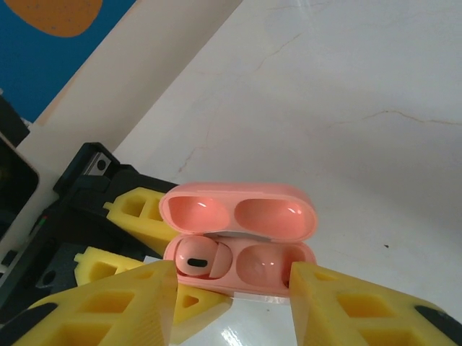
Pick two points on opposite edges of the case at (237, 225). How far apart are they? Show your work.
Actual size ≈ 4.0 cm
Opposite edges: (236, 291), (238, 183)
Apparent size = √((238 - 236)² + (291 - 183)²) = 108 px
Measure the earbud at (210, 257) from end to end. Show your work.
Actual size ≈ 2.2 cm
Opposite edges: (176, 254), (232, 259)
Apparent size = √((232 - 176)² + (259 - 254)²) = 56 px
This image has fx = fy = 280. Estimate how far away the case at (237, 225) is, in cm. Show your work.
Depth = focal length · actual size / apparent size = 280 · 4.0 / 108 = 10.4 cm
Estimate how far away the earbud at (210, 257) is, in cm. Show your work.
Depth = focal length · actual size / apparent size = 280 · 2.2 / 56 = 11.0 cm
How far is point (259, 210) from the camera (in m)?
0.10
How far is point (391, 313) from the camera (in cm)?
6.1
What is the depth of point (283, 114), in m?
0.39
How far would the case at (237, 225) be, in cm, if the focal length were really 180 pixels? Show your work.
Depth = focal length · actual size / apparent size = 180 · 4.0 / 108 = 6.7 cm
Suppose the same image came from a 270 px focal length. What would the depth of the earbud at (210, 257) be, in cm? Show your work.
Depth = focal length · actual size / apparent size = 270 · 2.2 / 56 = 10.6 cm
